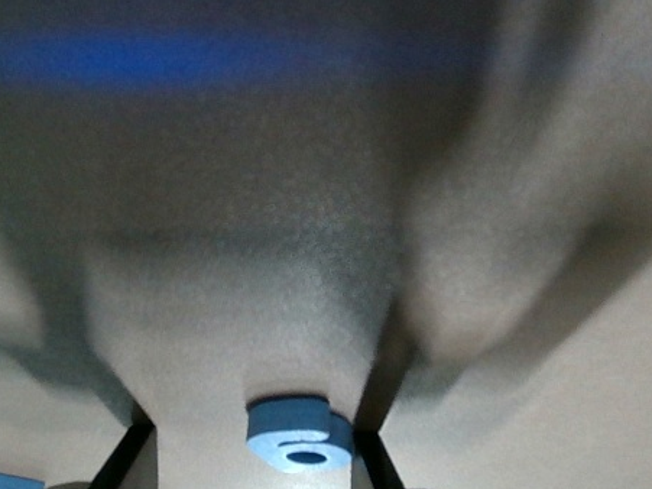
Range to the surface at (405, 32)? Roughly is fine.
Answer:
Estimated at 6 cm.
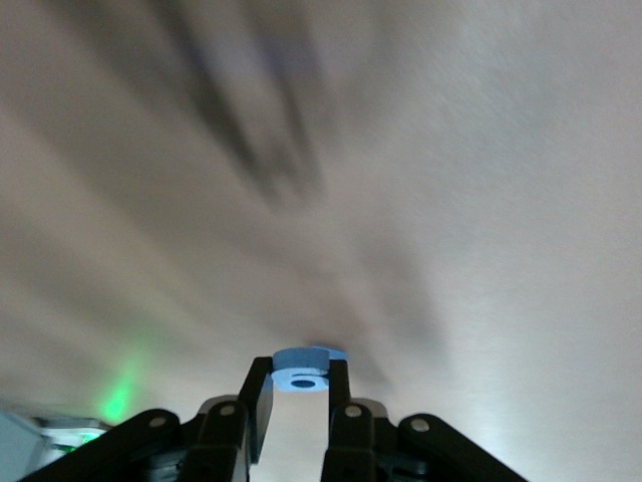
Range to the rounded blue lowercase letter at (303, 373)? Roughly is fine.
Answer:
Estimated at 15 cm.
